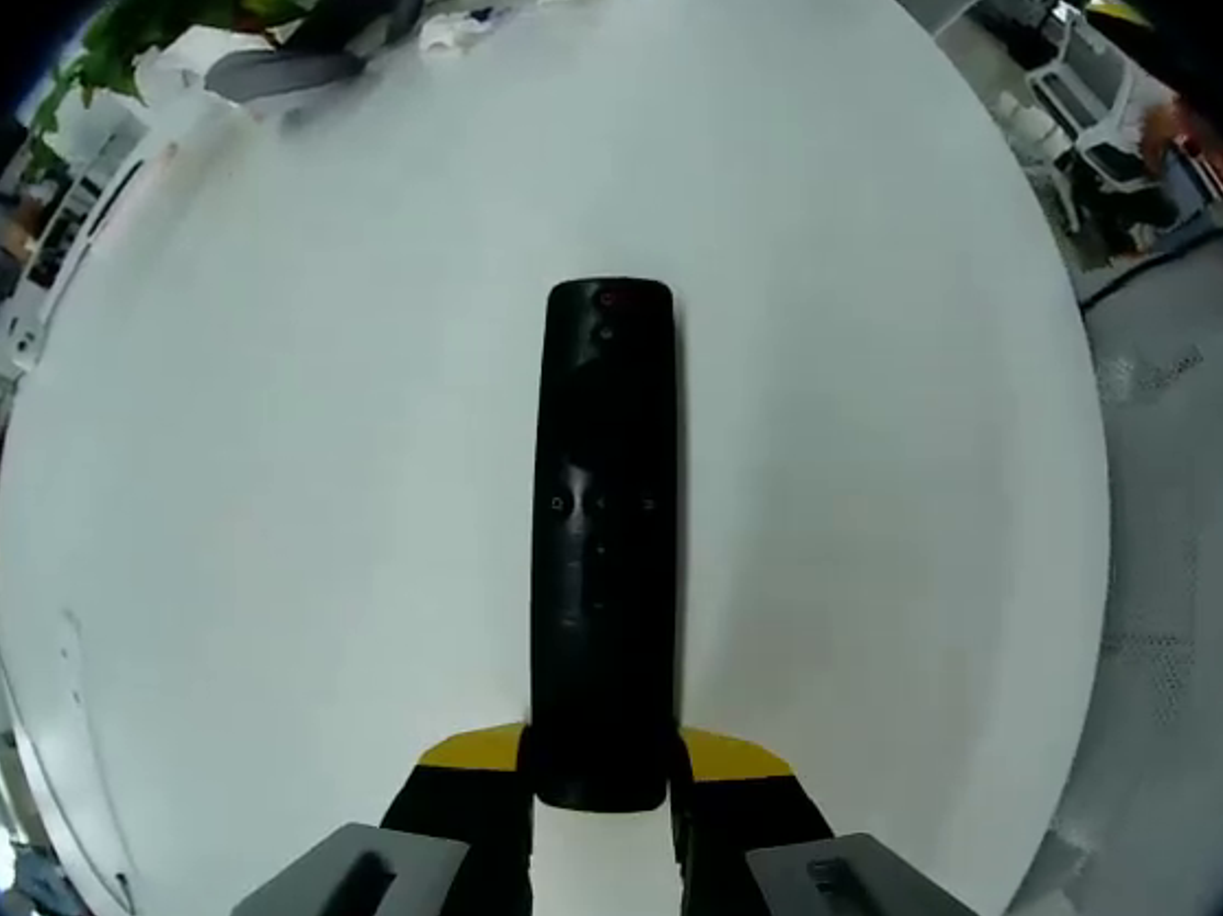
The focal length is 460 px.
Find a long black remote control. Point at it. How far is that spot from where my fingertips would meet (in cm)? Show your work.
Where the fingertips would meet: at (603, 678), depth ≈ 12.4 cm
Long black remote control: at (610, 417), depth ≈ 11.7 cm
Forward = object depth − fingertip depth = 11.7 − 12.4 = -0.7 cm
Right of the fingertips ≈ 0.2 cm
Down from the fingertips ≈ -7.2 cm
Distance = √(forward² + right² + down²) = √((-0.7)² + 0.2² + (-7.2)²) = 7.2 cm
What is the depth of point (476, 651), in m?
0.13
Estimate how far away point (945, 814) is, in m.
0.11
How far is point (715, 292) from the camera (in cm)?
13.6
